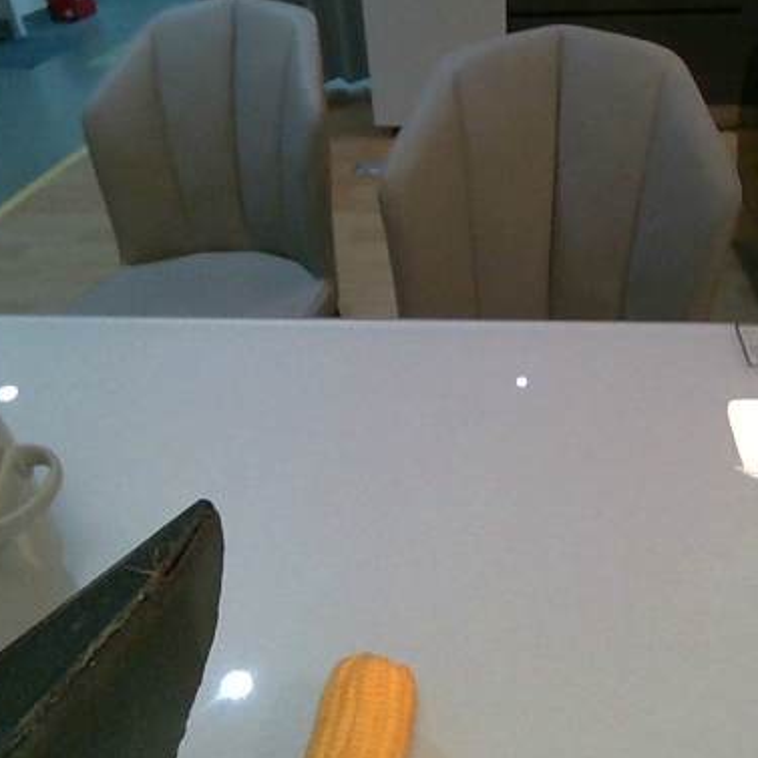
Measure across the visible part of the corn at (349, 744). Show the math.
Real size: about 4.6 cm
Edge pixels: (313, 737), (405, 757)
Size in pixels = sqrt((405 - 313)^2 + (757 - 737)^2) = 94 px
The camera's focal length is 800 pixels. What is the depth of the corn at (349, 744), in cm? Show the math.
Depth = focal length * real size / size in pixels = 800 * 4.6 / 94 = 39.1 cm
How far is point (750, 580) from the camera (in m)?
0.542
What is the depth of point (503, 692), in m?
0.464
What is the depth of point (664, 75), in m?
0.991
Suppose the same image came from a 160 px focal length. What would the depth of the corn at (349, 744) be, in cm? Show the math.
Depth = focal length * real size / size in pixels = 160 * 4.6 / 94 = 7.8 cm
